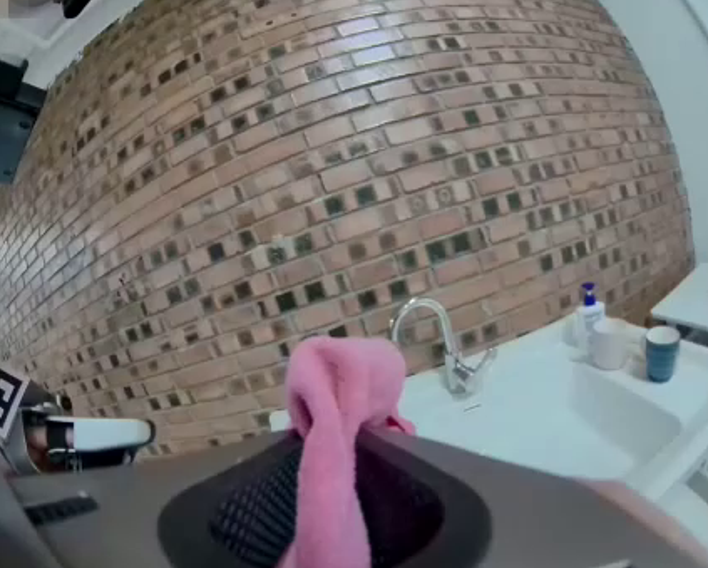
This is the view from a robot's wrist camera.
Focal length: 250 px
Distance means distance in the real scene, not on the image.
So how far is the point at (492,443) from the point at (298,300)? 53.8 centimetres
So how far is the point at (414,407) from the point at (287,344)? 35.7 centimetres
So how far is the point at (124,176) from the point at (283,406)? 84.7 centimetres
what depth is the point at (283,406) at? 64.4 centimetres
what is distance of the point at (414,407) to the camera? 57.1 centimetres
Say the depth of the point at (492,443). 42.7 centimetres
